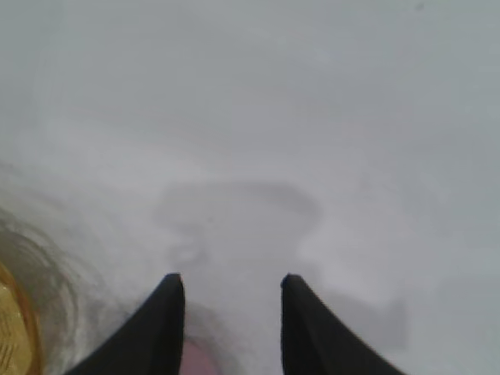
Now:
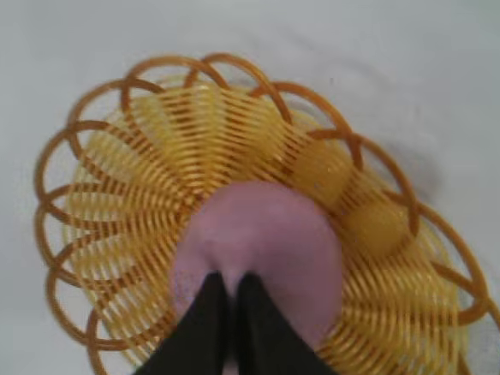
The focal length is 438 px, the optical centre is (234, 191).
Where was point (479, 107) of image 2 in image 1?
[53, 154]
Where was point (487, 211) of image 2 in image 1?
[73, 224]
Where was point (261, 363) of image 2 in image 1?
on the gripper
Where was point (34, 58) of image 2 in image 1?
out of view
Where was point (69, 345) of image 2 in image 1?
out of view
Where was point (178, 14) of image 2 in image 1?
out of view
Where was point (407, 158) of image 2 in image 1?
[13, 204]
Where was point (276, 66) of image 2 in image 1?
out of view
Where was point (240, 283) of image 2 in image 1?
on the gripper
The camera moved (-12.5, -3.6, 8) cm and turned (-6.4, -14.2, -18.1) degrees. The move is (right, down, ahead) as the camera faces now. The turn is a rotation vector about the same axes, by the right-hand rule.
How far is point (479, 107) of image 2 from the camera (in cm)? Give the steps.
In image 1: (53, 154)
Lens distortion: small
Without the rotation = (53, 154) rotated by (6.4, 14.2, 18.1) degrees = (193, 73)
Disparity in x = 193 − 479 = -286 px
Pixels from centre = 193 − 234 = -41 px
Depth = (focal length × move right − pixels from centre × move ahead) / disparity = (438 × (-12.5) − (-41) × 8) / (-286) = (-5475 − (-328)) / (-286) = -5147 / (-286) = 18.0 cm
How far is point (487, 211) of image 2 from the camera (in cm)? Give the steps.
In image 1: (73, 224)
Lens distortion: small
Without the rotation = (73, 224) rotated by (6.4, 14.2, 18.1) degrees = (192, 143)
Disparity in x = 192 − 487 = -295 px
Pixels from centre = 192 − 234 = -42 px
Depth = (focal length × move right − pixels from centre × move ahead) / disparity = (438 × (-12.5) − (-42) × 8) / (-295) = (-5475 − (-336)) / (-295) = -5139 / (-295) = 17.4 cm
